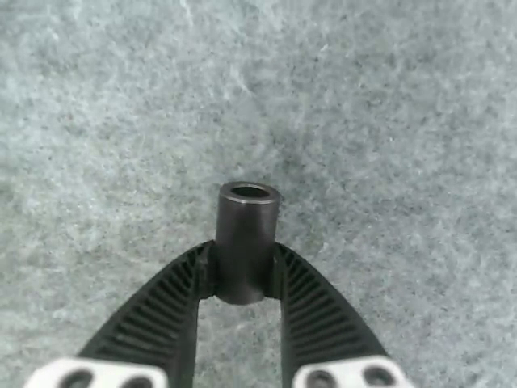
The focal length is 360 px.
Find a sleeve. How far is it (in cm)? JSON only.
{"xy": [248, 230], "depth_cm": 11.3}
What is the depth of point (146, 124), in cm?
13.4
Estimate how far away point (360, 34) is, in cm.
13.3
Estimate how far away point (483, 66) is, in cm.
13.7
